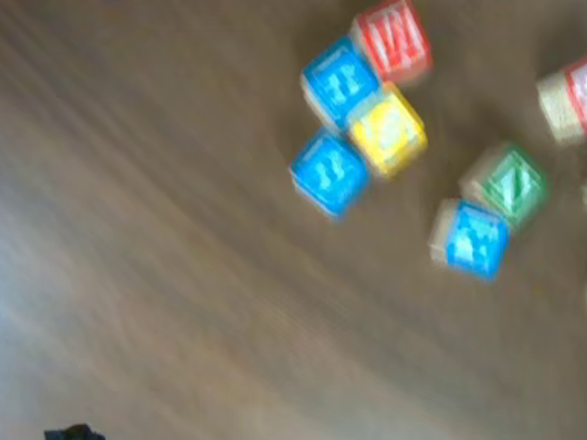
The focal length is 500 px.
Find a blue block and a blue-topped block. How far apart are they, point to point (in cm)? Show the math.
Blue block: pixel (477, 242), depth ≈ 27.5 cm
Blue-topped block: pixel (341, 81), depth ≈ 25.5 cm
Gap in the image plane ≈ 11.0 cm
Depth gap = 27.5 - 25.5 = 2.0 cm
Straight-line distance = sqrt(gap in the image plane^2 + depth gap^2) = sqrt(11.0^2 + 2.0^2) = 11.2 cm
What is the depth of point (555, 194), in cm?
30.8
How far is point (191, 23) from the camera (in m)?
0.271
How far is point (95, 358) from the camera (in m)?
0.289
